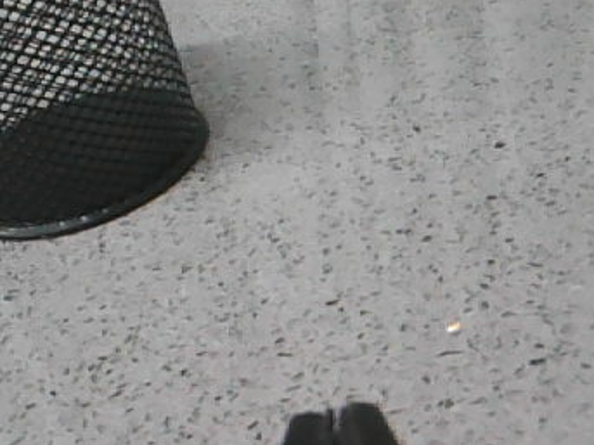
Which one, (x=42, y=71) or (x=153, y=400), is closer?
(x=153, y=400)

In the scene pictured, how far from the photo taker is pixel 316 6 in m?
0.343

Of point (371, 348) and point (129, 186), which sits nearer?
point (371, 348)

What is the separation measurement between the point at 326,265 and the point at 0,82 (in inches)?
3.93

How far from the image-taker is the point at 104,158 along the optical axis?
0.245 metres

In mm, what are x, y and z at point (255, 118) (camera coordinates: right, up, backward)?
(-14, 34, -279)

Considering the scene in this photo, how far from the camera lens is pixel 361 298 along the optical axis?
197mm

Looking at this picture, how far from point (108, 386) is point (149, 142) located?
8.5cm

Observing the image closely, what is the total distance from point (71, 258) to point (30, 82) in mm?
48

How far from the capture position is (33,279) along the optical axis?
9.11 inches

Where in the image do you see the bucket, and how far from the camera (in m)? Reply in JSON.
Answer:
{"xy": [14, 42], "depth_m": 0.225}

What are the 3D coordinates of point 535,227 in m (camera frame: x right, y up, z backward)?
(0.058, -0.001, -0.203)

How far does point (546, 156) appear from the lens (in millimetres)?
225

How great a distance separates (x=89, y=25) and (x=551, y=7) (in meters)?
0.160

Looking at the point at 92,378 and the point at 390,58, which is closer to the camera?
the point at 92,378

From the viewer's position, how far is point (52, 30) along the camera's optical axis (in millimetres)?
226

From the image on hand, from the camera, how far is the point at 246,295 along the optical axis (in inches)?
8.13

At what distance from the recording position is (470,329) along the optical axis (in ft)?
0.594
